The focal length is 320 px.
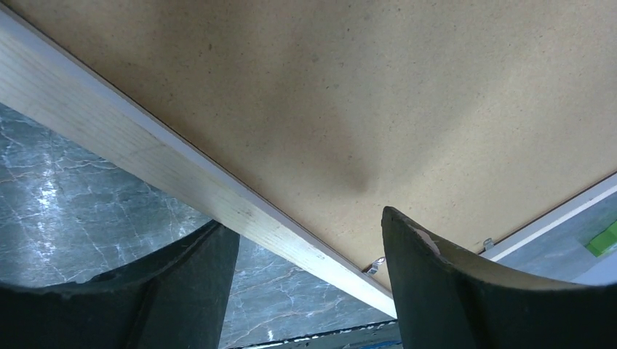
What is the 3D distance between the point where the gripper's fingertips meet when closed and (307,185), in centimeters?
1.6

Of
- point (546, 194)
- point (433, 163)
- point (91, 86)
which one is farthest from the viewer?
point (546, 194)

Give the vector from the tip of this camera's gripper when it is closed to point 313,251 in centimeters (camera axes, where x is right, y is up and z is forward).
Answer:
(0.2, -2.2, 1.6)

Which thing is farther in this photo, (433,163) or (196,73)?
(433,163)

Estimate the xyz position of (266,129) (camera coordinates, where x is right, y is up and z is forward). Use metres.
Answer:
(-0.017, 0.017, 0.115)

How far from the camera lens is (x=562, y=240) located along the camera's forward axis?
1.254 feet

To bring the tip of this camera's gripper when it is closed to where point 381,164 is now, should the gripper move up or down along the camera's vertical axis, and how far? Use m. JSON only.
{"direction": "up", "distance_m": 0.024}

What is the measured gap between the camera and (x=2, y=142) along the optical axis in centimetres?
9.3

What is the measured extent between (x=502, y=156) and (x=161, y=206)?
0.600 feet

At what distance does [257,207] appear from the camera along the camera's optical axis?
0.425ft

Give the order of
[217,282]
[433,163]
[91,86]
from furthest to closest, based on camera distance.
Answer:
1. [433,163]
2. [217,282]
3. [91,86]

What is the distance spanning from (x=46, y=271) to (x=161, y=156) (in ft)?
0.281

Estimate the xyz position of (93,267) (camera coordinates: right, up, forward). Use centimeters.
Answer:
(-10.0, -4.2, 14.1)

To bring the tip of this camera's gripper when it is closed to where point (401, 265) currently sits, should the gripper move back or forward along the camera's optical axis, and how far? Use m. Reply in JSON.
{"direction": "back", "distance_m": 0.035}

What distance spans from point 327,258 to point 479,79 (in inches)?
4.54

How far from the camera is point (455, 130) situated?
0.496 ft

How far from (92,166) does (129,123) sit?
31 mm

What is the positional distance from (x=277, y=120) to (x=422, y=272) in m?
0.070

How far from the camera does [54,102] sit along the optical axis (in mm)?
82

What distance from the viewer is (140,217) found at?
13.1 cm

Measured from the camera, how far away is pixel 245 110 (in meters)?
0.108

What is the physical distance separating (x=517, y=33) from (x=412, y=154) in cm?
6.4

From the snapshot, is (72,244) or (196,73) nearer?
(196,73)

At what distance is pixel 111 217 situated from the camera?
125 mm

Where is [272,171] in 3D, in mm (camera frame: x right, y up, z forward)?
(-17, 2, 130)

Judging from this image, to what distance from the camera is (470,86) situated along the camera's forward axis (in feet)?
0.445

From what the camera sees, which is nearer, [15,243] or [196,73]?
[196,73]
